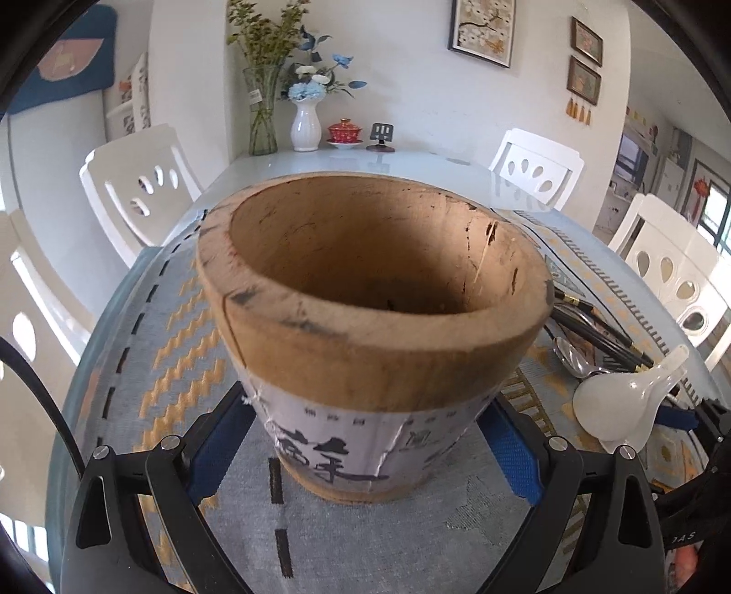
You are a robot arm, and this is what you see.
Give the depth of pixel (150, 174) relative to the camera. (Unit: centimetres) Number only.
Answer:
40.7
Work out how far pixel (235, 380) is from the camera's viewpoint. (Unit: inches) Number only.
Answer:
6.3
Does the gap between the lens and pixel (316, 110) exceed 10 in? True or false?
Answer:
True
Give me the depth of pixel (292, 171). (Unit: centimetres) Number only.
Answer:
55.9
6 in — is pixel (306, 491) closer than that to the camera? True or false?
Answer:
True
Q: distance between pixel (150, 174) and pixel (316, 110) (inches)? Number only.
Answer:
21.0
